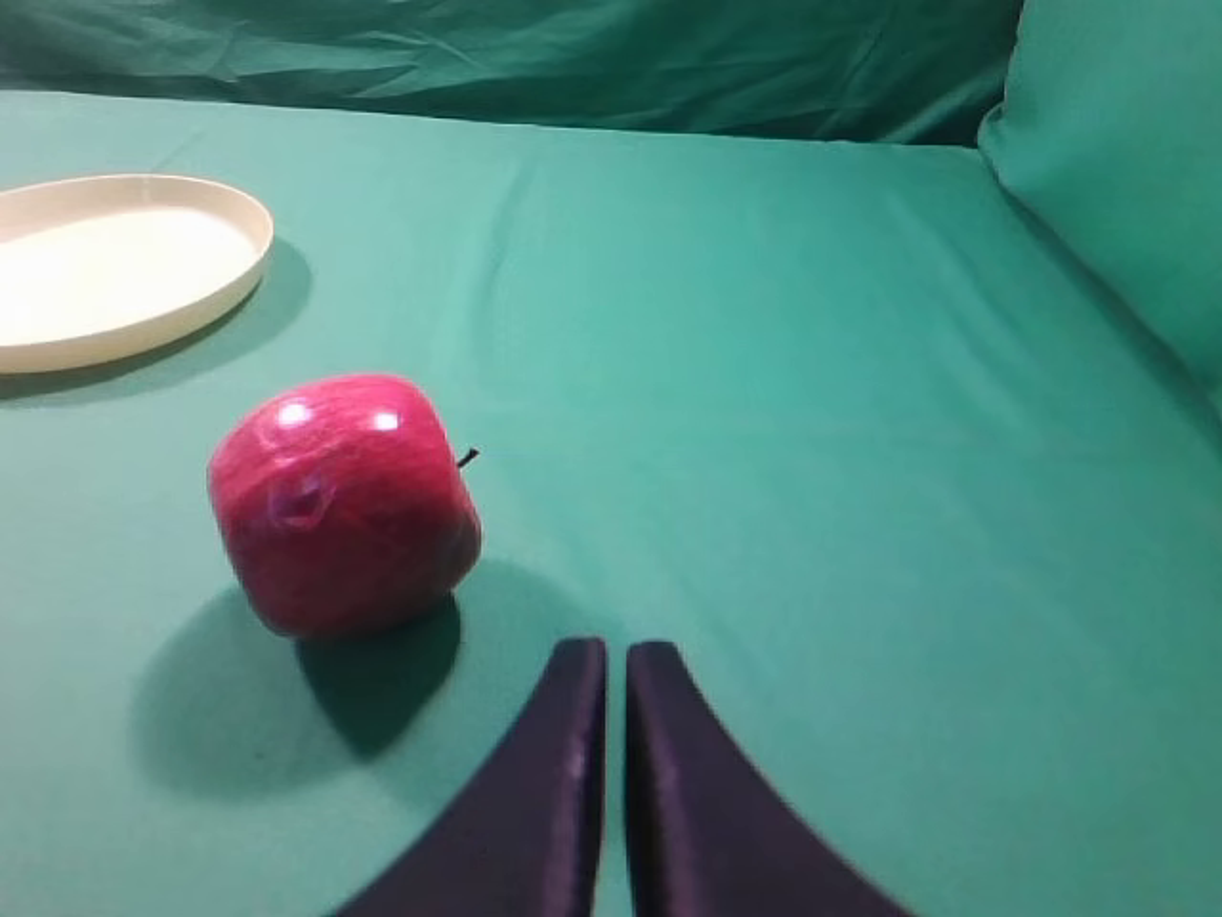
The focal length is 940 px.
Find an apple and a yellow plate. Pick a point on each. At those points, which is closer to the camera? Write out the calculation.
Apple: at (346, 501), depth: about 25.1 cm
Yellow plate: at (115, 258), depth: about 48.3 cm
Compare the depths: 25.1 < 48.3
Answer: apple
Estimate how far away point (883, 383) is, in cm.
42.7
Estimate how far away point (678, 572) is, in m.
0.328
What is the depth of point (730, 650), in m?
0.300
